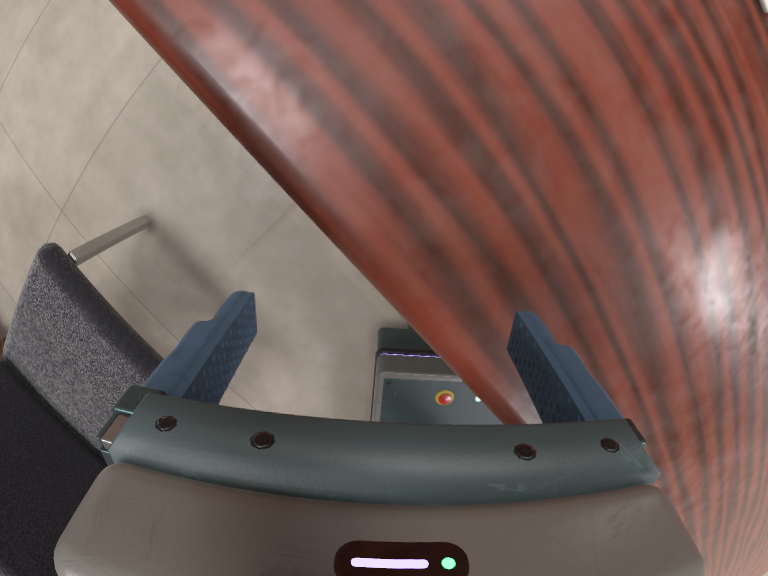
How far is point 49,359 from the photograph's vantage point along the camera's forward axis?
2.260 ft

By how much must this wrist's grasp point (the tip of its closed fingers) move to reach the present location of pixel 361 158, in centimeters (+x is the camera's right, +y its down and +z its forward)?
(-1.7, -10.8, 10.6)

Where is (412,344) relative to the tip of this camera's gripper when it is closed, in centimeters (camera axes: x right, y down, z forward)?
(7.7, 13.9, 88.2)

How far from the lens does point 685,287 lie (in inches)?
12.14

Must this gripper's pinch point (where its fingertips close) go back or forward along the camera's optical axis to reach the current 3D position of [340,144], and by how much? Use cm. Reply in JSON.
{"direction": "forward", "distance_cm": 10.2}

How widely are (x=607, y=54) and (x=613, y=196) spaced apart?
0.386 ft

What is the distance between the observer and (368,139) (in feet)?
0.866

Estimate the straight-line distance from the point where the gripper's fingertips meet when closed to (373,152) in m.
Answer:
0.153

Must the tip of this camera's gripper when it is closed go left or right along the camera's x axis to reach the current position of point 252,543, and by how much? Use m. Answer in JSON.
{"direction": "left", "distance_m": 0.019}

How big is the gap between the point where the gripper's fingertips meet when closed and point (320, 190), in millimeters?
152

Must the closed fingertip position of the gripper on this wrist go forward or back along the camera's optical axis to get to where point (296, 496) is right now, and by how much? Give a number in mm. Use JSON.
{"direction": "back", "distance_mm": 105}

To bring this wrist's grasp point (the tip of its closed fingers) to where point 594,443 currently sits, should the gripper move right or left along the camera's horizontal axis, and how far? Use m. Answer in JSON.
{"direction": "right", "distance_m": 0.044}

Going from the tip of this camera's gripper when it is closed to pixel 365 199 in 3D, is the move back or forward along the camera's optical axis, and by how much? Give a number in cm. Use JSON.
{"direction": "forward", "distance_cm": 11.8}

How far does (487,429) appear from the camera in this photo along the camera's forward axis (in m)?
0.074

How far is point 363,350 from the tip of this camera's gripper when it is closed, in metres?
1.051

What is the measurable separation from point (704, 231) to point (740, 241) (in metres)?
0.067

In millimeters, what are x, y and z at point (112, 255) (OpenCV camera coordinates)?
(-900, -108, 1069)

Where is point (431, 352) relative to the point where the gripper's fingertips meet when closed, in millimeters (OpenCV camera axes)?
(125, 155, 845)

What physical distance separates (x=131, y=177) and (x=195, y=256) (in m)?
0.326

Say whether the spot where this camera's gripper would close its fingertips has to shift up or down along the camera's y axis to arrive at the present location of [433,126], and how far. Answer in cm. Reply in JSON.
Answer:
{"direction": "up", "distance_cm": 13.0}
